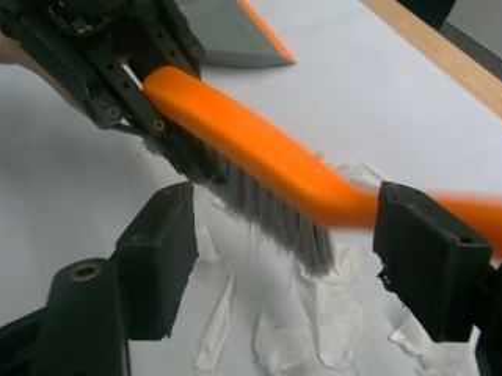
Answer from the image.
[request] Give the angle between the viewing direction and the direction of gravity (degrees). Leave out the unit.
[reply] 35
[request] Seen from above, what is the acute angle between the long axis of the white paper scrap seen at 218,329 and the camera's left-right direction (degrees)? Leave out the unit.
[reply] 71
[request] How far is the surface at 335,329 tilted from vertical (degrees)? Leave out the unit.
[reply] 87
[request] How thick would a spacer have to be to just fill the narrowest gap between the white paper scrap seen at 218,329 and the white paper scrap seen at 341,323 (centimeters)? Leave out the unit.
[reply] 5.9
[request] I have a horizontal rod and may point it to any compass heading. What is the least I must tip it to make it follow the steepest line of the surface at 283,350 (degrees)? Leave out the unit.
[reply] 1
